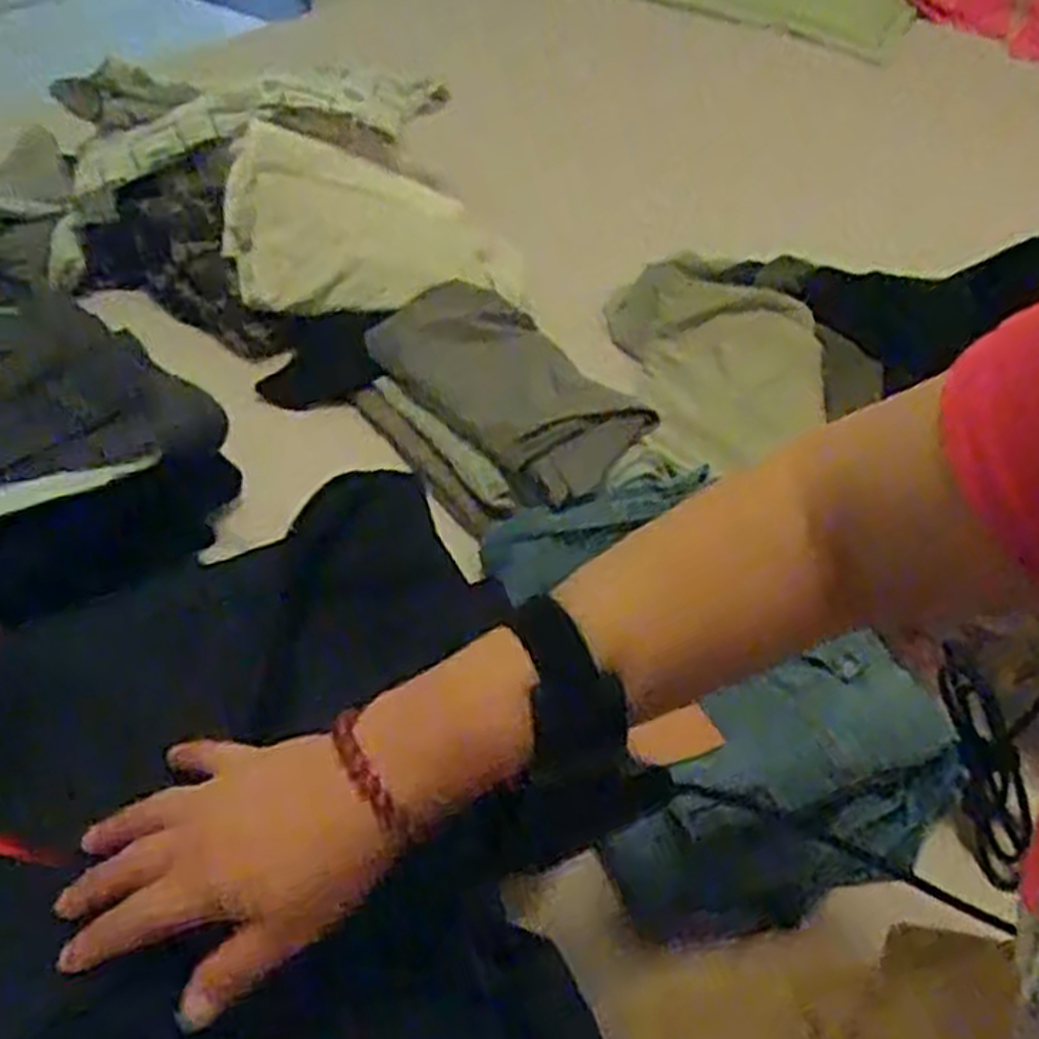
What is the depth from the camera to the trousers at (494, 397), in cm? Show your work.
Edge pixels: (402, 307), (597, 489)
Real size across the view ≈ 21.7 cm
Size in pixels = √((597 − 402)² + (489 − 307)²) = 267 px
Focal length ≈ 1040 px
Depth = focal length × real size ÷ size in pixels = 1040 × 21.7 ÷ 267 = 84.5 cm
